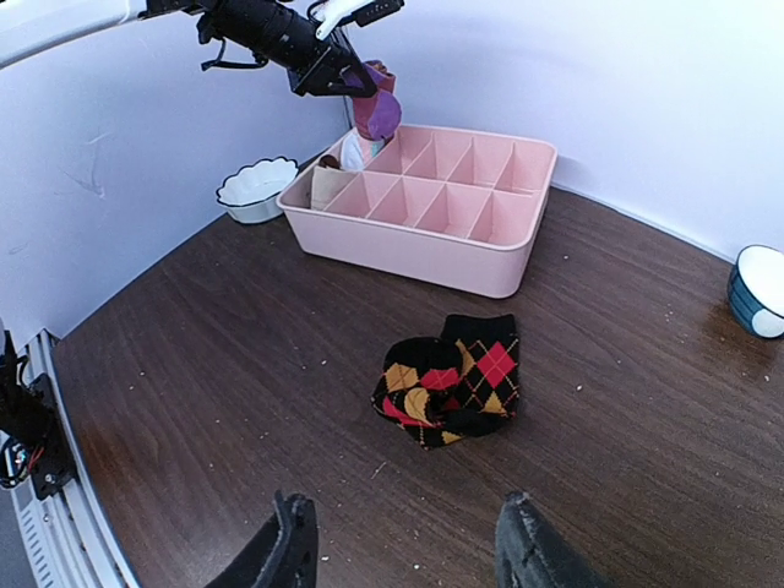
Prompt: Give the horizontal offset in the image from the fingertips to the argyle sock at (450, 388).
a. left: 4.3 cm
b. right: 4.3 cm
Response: b

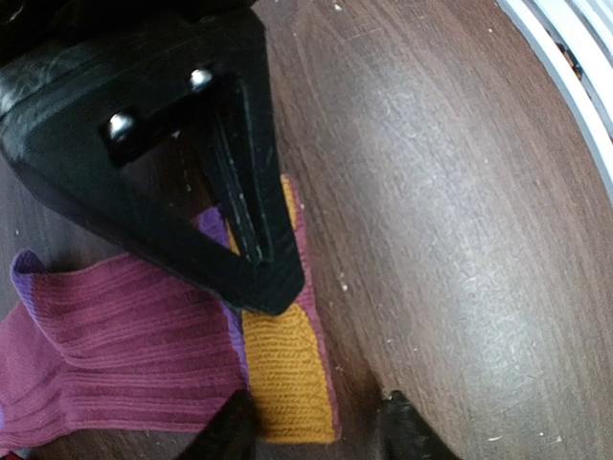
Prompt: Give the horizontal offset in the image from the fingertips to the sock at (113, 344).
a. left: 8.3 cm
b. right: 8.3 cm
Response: a

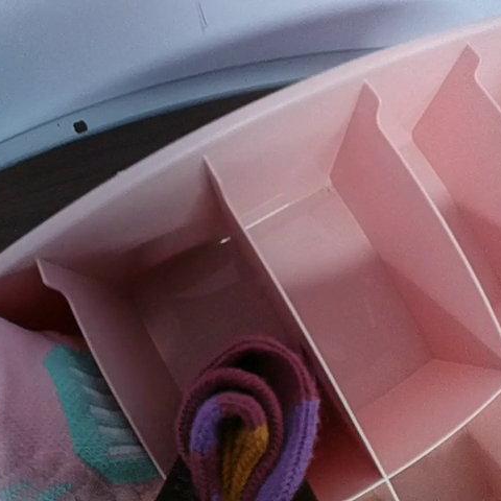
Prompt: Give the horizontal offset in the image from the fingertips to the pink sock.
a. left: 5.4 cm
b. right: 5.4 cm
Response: a

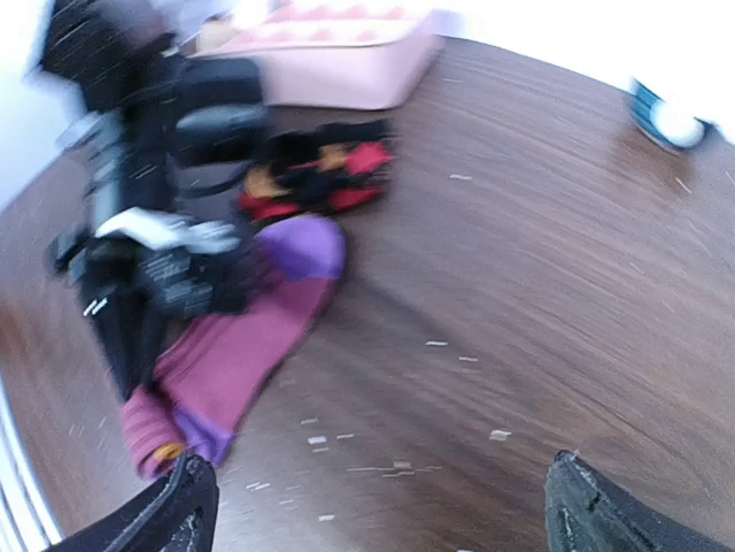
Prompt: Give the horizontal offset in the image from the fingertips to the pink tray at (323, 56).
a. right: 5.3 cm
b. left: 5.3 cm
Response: b

